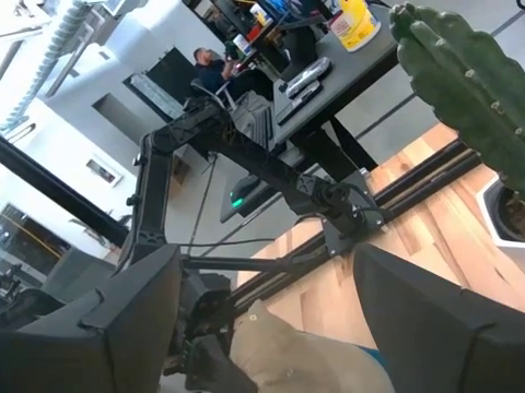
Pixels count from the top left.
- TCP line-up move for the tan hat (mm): right: 48; down: 215
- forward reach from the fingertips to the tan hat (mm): 171
